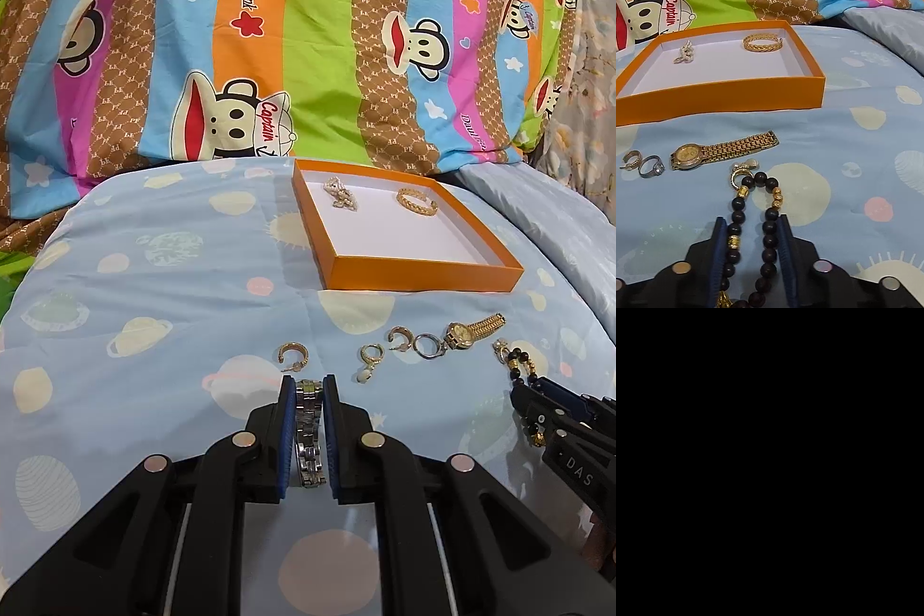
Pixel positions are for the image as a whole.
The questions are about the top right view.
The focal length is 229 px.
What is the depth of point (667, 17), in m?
0.41
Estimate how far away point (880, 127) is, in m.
0.17
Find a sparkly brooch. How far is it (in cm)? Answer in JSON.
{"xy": [685, 52], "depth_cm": 28.5}
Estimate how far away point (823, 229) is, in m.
0.12
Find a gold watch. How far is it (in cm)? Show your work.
Position in the image: (714, 151)
Endpoints: (670, 161), (775, 135)
Size in the image = sqrt((775 - 670)**2 + (161 - 135)**2) = 108 px
True size ~ 8.0 cm
Depth = focal length * true size / size in the image = 229 * 8.0 / 108 = 17.0 cm
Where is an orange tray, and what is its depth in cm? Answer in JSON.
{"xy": [714, 98], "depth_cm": 17.8}
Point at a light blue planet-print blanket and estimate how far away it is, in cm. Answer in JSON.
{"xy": [898, 179], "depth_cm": 13.7}
